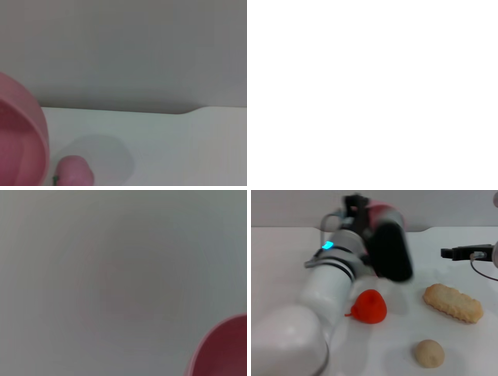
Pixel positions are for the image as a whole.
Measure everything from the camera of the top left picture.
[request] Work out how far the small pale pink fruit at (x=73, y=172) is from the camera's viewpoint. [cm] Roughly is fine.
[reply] Roughly 33 centimetres.
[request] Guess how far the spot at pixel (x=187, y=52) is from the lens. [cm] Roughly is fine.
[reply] Roughly 36 centimetres.
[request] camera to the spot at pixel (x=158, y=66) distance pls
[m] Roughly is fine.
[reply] Roughly 0.39 metres.
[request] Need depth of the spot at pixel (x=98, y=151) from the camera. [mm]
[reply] Roughly 403 millimetres.
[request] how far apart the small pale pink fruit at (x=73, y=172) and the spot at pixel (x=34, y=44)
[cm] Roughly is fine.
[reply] Roughly 24 centimetres.
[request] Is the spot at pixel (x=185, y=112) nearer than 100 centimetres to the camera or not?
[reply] Yes.
